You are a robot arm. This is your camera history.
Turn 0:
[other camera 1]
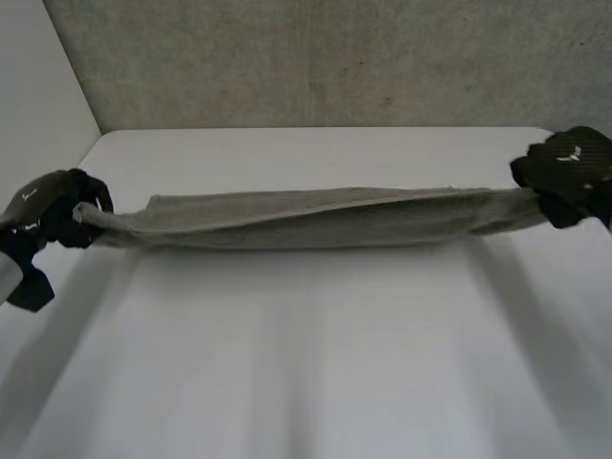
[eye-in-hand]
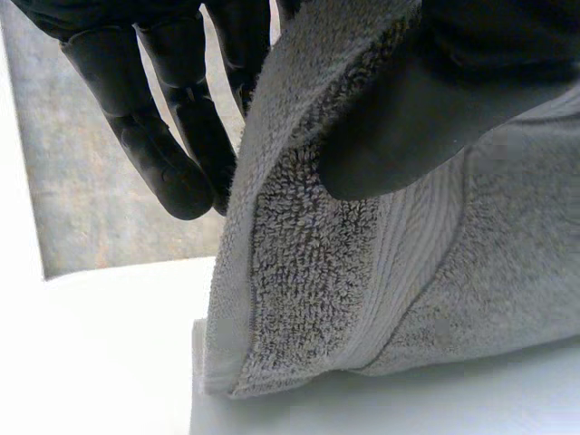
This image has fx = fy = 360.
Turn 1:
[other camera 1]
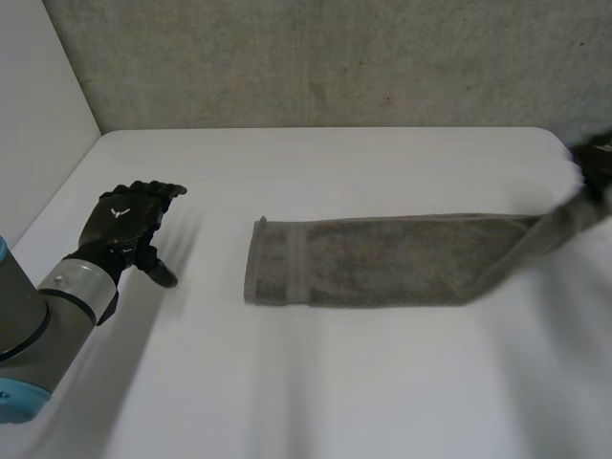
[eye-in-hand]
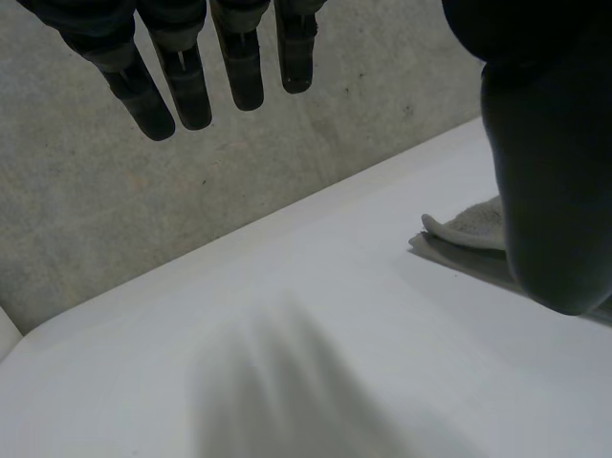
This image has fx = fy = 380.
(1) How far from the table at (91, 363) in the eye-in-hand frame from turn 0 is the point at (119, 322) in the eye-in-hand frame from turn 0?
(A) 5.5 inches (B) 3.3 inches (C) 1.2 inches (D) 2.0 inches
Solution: B
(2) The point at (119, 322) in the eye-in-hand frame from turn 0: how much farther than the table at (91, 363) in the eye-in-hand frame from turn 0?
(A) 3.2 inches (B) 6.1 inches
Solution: A
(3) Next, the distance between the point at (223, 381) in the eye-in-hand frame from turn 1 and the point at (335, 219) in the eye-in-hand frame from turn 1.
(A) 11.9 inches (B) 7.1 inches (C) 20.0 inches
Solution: A
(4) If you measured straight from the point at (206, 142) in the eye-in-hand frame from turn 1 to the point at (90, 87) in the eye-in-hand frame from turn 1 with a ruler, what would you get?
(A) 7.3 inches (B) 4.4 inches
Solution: A
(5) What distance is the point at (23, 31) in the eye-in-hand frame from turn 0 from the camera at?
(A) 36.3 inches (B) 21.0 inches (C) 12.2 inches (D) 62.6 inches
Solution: B
